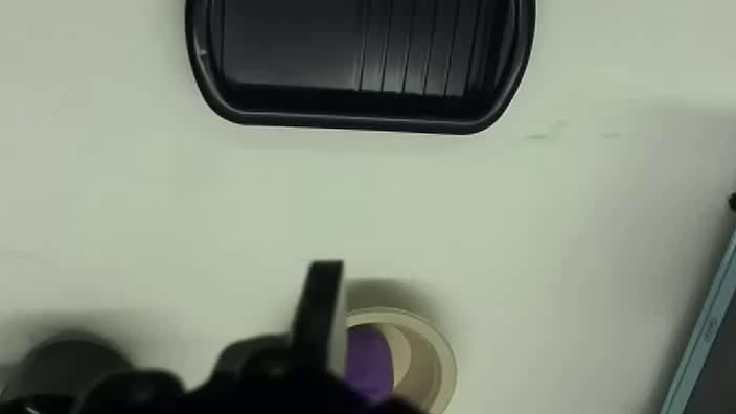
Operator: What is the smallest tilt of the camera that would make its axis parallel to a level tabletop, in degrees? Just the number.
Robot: 62
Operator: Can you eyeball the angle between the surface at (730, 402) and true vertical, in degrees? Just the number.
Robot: 1
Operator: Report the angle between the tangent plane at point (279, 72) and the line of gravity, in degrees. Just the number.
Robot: 87
